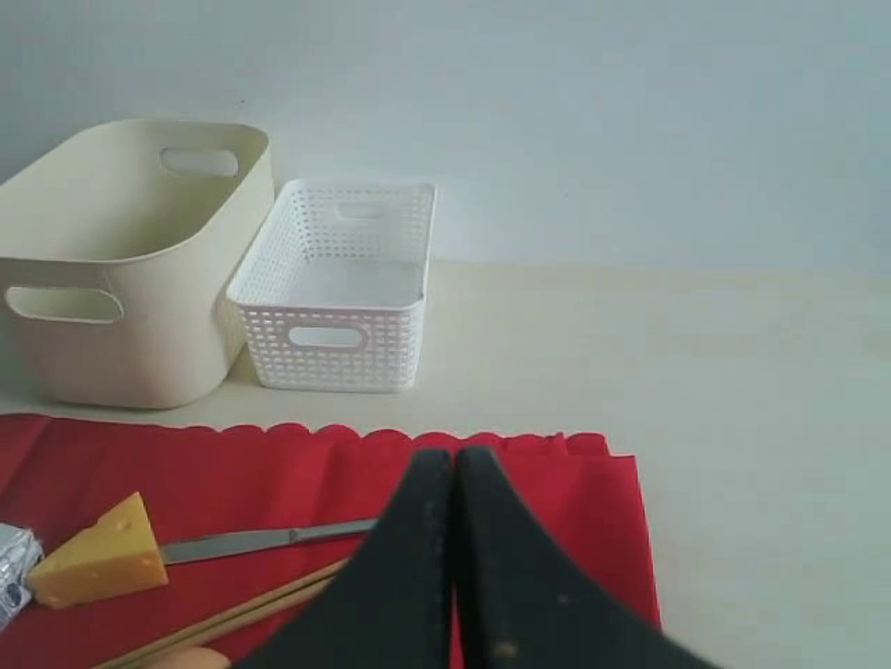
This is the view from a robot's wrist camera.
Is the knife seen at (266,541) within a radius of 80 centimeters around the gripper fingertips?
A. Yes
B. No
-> A
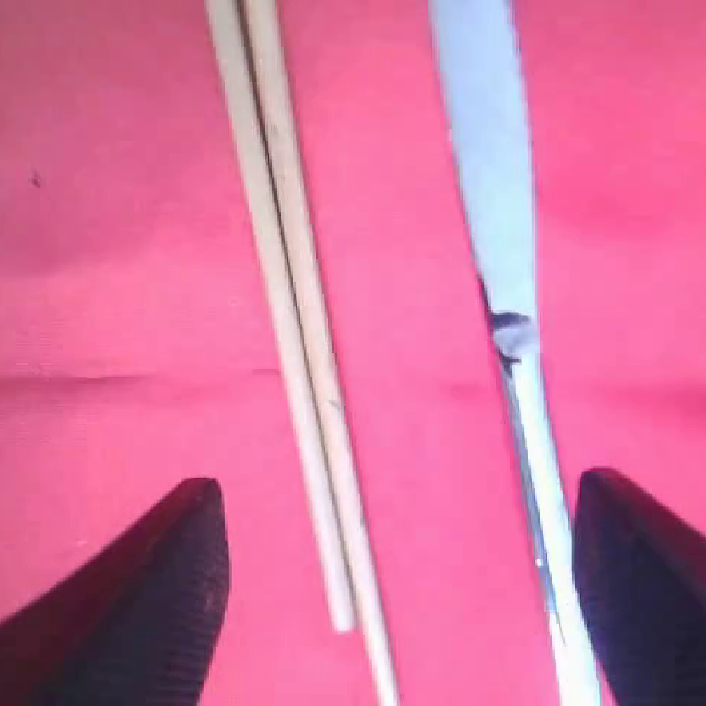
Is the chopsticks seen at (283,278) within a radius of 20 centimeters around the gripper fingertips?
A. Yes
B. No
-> A
